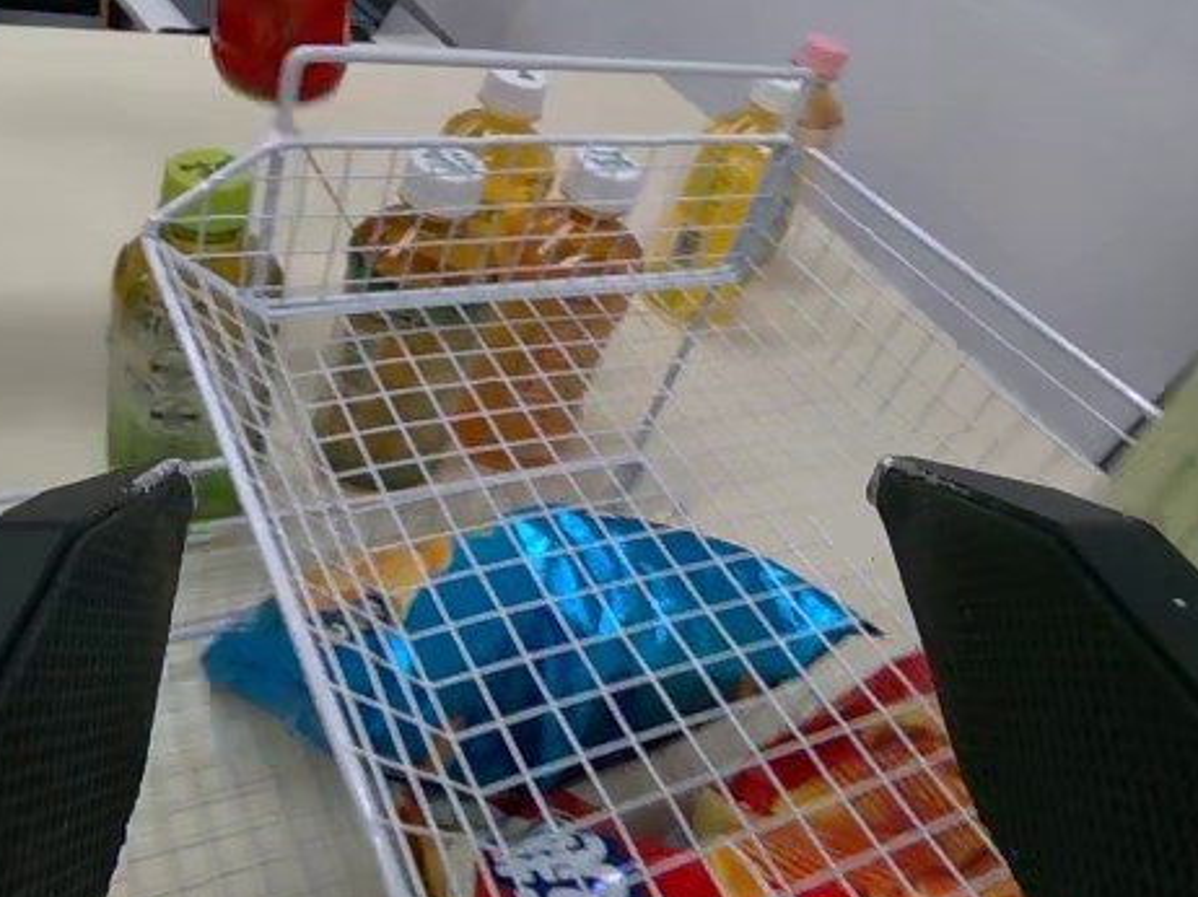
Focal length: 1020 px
To pick up the white cap seen at (x=444, y=177), how wide is it across?
Answer: Looks like 2.8 centimetres.
How far does the camera sit from the white cap seen at (x=444, y=177)?
Answer: The white cap seen at (x=444, y=177) sits about 35.4 centimetres away.
